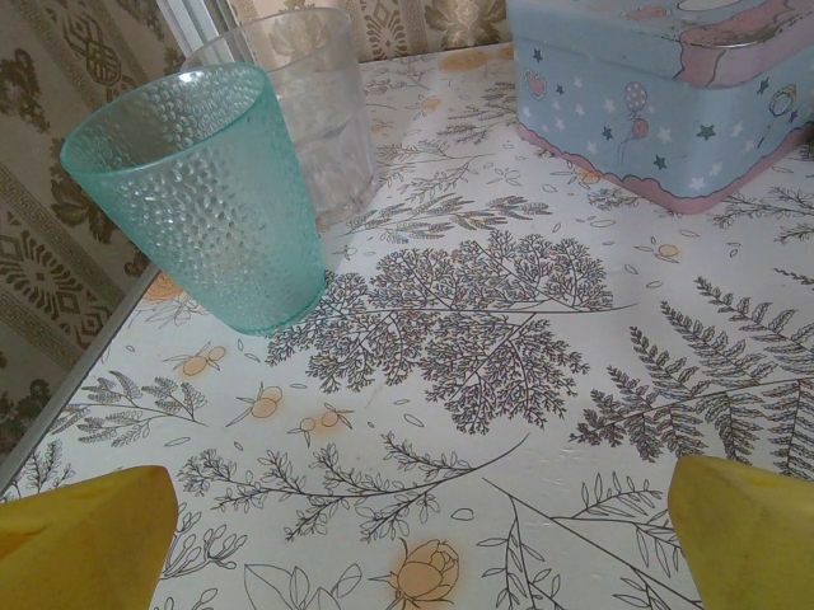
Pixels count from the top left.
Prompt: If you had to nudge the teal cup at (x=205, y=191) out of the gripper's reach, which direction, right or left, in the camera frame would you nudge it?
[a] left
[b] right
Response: [a] left

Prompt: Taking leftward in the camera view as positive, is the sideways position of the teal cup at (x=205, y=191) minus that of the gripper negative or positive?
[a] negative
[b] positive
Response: [b] positive

